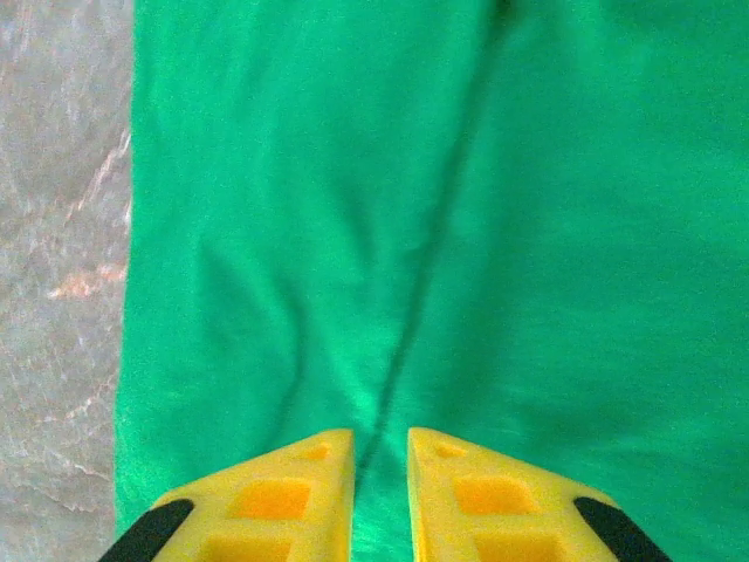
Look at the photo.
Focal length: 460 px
Report the horizontal and vertical correction that brings the gripper in line with the green cloth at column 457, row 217. No need to be exact. Right: 2 centimeters; up: 4 centimeters
Robot, how far forward along the tool axis is the green cloth from your fingertips? No need to be exact. 3 centimeters
